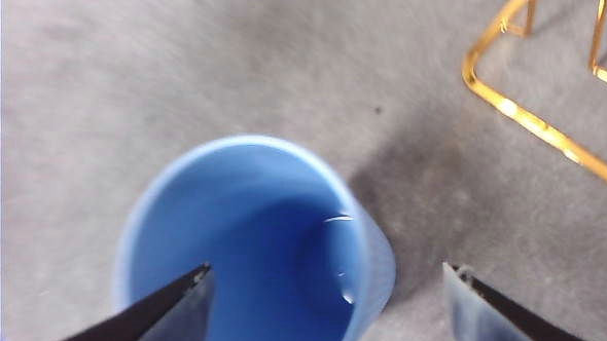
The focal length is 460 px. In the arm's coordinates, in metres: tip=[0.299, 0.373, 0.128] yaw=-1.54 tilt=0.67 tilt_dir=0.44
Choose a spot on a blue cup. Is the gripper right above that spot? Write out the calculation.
Blue cup: at (254, 206)
Spot straight below the gripper: (365, 299)
Error right in the picture ≈ -0.052 m
Error up in the picture ≈ 0.038 m
Picture right, in the arm's axes = (cos(yaw), sin(yaw)) = (cos(-1.54), sin(-1.54)) = (0.031, -1.000)
Picture up, in the arm's axes = (-sin(yaw), cos(yaw)) = (1.000, 0.031)
Move = error right × picture right + error up × picture up = -0.052 × (0.031, -1.000) + 0.038 × (1.000, 0.031) = (0.036, 0.053) m
New position = tip + move = (0.299, 0.373) + (0.036, 0.053) = (0.335, 0.426) m
Length of the move = √(0.036² + 0.053²) = 0.064 m
Lined up (within 0.02 m)? 0.064 ≥ 0.02, so no
